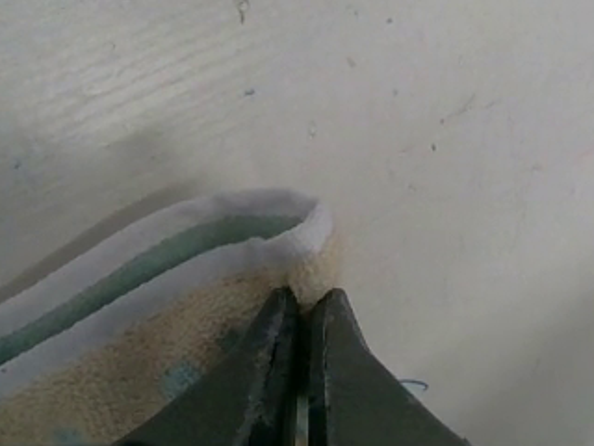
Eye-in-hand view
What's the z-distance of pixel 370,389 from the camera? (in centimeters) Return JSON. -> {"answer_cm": 9.3}
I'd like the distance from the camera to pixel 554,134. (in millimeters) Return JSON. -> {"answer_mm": 244}
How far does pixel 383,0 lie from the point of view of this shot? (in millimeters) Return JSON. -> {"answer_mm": 185}
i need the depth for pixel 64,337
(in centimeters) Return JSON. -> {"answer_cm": 14.3}
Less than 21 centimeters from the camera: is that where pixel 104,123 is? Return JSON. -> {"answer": true}
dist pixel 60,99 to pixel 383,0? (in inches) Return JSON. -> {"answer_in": 3.4}
